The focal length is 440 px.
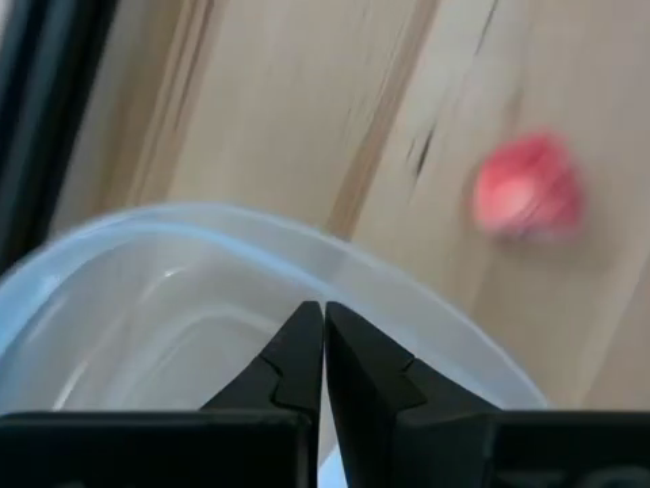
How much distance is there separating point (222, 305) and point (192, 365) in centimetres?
2.4

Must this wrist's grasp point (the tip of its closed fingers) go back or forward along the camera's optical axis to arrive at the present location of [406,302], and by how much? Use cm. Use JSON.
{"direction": "forward", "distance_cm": 3.7}

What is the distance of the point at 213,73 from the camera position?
13.7 centimetres

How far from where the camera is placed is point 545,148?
14.0 cm

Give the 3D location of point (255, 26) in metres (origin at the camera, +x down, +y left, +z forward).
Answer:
(-0.067, 0.022, 0.135)

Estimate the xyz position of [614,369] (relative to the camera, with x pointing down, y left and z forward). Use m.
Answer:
(0.040, -0.092, 0.146)

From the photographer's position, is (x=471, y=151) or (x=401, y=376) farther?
(x=471, y=151)

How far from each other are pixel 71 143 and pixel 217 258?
0.196ft

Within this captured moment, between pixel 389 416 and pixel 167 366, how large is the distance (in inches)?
4.45

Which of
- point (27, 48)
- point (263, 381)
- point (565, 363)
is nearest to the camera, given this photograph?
point (263, 381)

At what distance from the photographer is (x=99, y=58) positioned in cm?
13.3

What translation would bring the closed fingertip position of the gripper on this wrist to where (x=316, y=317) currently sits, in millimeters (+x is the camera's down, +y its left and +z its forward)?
(-4, 3, -17)

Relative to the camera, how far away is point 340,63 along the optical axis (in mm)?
137

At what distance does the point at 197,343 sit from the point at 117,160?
0.07 metres

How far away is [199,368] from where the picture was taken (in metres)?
0.15

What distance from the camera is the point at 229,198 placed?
14.4 centimetres

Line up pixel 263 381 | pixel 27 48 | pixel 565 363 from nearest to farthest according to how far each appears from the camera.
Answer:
pixel 263 381
pixel 27 48
pixel 565 363

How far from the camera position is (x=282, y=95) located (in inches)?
5.46

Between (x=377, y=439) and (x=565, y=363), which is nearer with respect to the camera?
(x=377, y=439)

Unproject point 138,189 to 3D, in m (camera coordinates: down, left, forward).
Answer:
(-0.018, 0.062, 0.141)

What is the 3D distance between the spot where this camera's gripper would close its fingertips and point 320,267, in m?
0.04

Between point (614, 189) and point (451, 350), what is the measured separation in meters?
0.07

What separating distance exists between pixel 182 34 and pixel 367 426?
126 millimetres

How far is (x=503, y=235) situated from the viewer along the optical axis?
145 mm

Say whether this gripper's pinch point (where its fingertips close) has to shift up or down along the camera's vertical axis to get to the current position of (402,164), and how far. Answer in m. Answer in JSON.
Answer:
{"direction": "up", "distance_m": 0.045}

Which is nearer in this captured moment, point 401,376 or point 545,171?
point 401,376

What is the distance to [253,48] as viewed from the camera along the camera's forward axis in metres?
0.14
